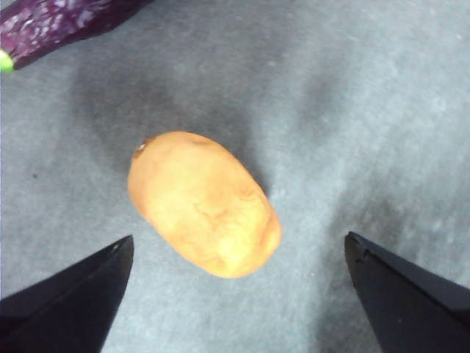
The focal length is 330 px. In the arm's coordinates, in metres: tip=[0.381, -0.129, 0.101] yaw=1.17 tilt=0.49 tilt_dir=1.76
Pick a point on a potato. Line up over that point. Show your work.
Potato: pixel (203, 204)
Going straight down, the gripper lands at: (214, 227)
Error right in the image: about -0.006 m
Error up in the image: about 0.013 m
Image right, in the arm's axes = (cos(yaw), sin(yaw)) = (cos(1.17), sin(1.17)) = (0.390, 0.921)
Image up, in the arm's axes = (-sin(yaw), cos(yaw)) = (-0.921, 0.390)
Move = error right * image right + error up * image up = -0.006 * (0.390, 0.921) + 0.013 * (-0.921, 0.390) = (-0.014, 0.000) m
New position = tip + move = (0.381, -0.129) + (-0.014, 0.000) = (0.367, -0.129) m
Distance to move = sqrt((-0.014)^2 + 0.000^2) = 0.014 m
Lined up to begin with (within 0.02 m)? 0.014 < 0.02, so yes
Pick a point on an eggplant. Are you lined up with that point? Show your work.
Eggplant: pixel (58, 26)
Going straight down, the gripper lands at: (214, 227)
Error right in the image: about -0.064 m
Error up in the image: about 0.095 m
Image right, in the arm's axes = (cos(yaw), sin(yaw)) = (cos(1.17), sin(1.17)) = (0.390, 0.921)
Image up, in the arm's axes = (-sin(yaw), cos(yaw)) = (-0.921, 0.390)
Move = error right * image right + error up * image up = -0.064 * (0.390, 0.921) + 0.095 * (-0.921, 0.390) = (-0.112, -0.022) m
New position = tip + move = (0.381, -0.129) + (-0.112, -0.022) = (0.269, -0.151) m
Distance to move = sqrt((-0.112)^2 + (-0.022)^2) = 0.114 m
Lined up (within 0.02 m)? 0.114 >= 0.02, so no
